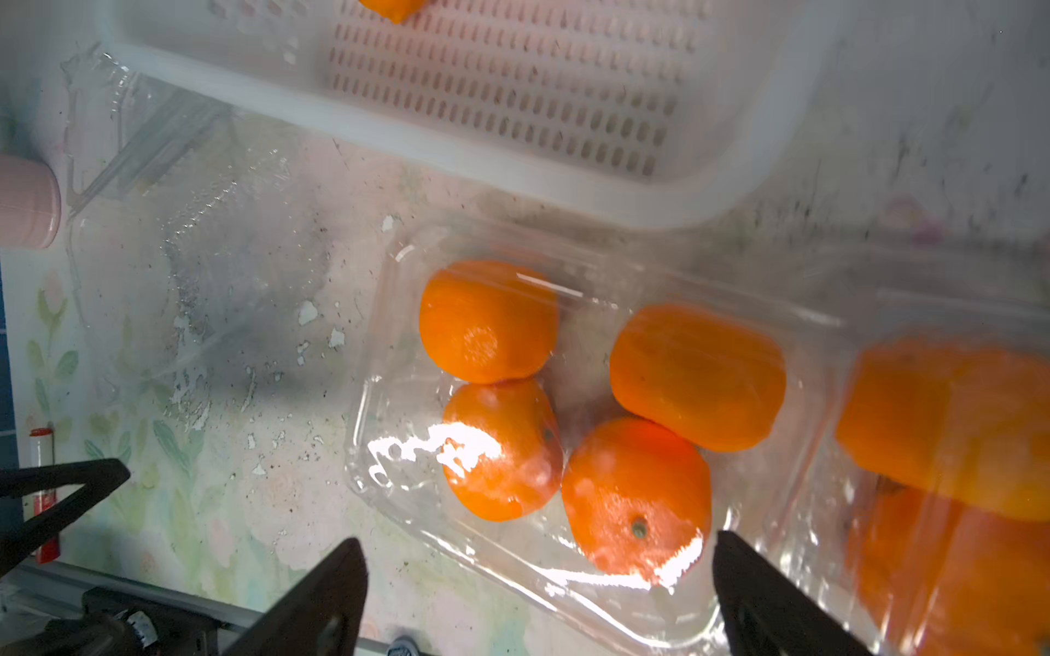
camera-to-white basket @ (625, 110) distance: 9 in
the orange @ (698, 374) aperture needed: 2 in
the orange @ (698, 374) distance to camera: 6 in
